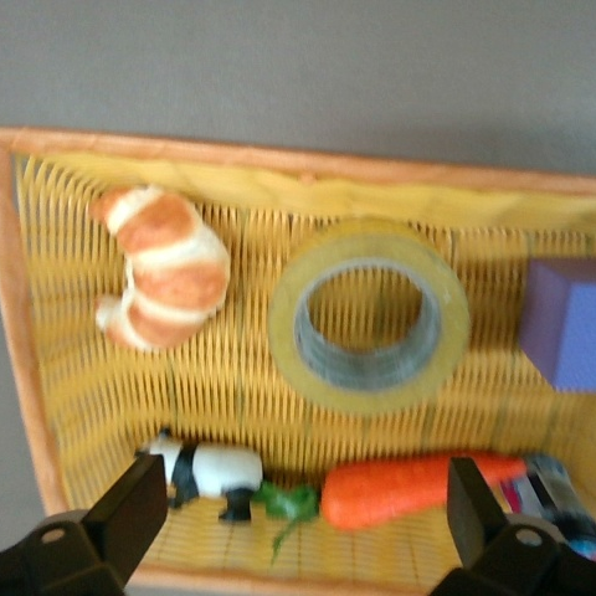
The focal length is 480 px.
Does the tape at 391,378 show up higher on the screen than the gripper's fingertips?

yes

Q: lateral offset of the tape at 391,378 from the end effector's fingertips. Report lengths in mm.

43 mm to the right

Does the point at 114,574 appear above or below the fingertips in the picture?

below

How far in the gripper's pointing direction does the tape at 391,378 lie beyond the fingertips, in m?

about 0.126 m

